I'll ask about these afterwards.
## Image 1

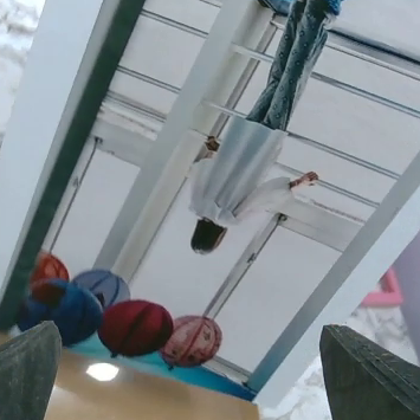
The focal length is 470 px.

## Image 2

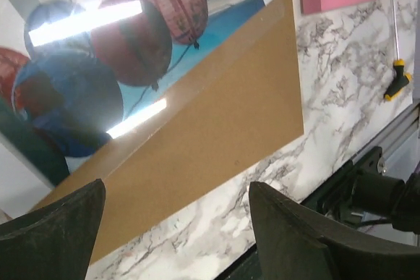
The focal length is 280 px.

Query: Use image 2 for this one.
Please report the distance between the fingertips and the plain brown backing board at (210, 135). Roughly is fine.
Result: 0.11 m from the fingertips.
